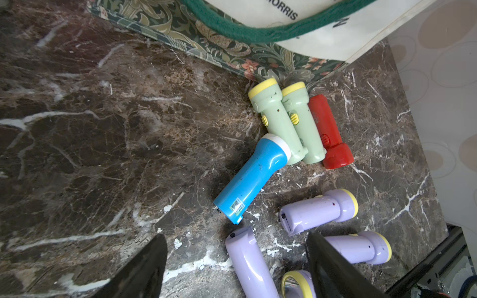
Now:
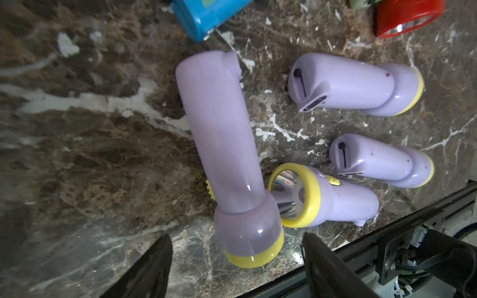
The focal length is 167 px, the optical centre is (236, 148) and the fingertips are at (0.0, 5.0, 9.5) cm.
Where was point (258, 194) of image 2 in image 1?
out of view
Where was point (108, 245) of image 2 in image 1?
out of view
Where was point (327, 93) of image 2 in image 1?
[301, 230]
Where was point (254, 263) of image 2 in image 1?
out of view
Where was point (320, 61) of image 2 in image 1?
[293, 214]
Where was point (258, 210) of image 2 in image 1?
out of view
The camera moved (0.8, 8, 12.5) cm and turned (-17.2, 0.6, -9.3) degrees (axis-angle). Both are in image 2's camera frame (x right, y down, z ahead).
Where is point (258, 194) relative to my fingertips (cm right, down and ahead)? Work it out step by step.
In image 1: out of view, so can't triangulate
Estimated depth ≈ 10.5 cm
Right of the camera ≈ 1.4 cm
Down from the camera ≈ 2.7 cm
Offset = (right, down, depth) − fingertips = (1.4, 2.7, 10.5) − (0.0, 5.0, 9.5) = (1.4, -2.3, 1.0) cm
Between the fingers? no
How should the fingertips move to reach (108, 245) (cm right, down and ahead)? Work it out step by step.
In image 1: out of view, so can't triangulate
Estimated depth ≈ 10.7 cm
Right of the camera ≈ -8.2 cm
Down from the camera ≈ 5.8 cm
Offset = (right, down, depth) − fingertips = (-8.2, 5.8, 10.7) − (0.0, 5.0, 9.5) = (-8.2, 0.8, 1.2) cm
Between the fingers? no
